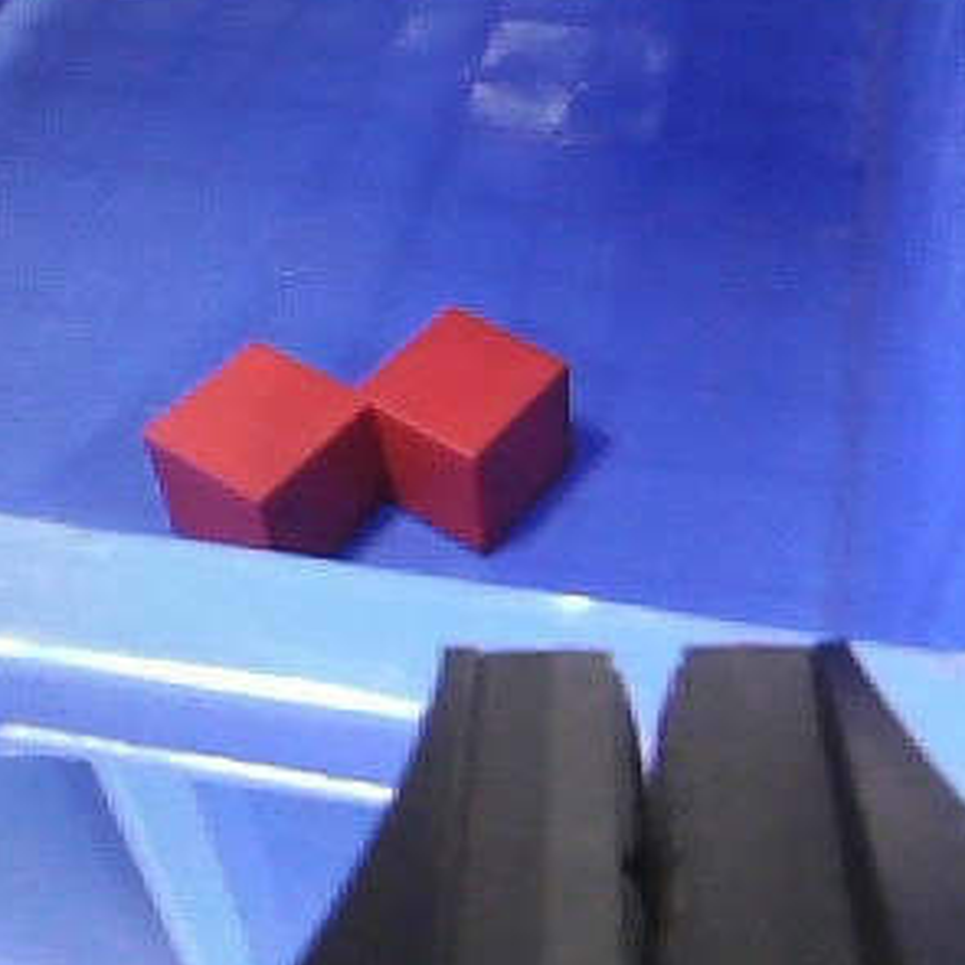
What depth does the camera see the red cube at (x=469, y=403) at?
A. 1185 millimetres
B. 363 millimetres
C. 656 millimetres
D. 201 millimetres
B
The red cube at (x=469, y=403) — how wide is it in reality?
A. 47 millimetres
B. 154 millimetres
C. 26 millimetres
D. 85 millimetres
A
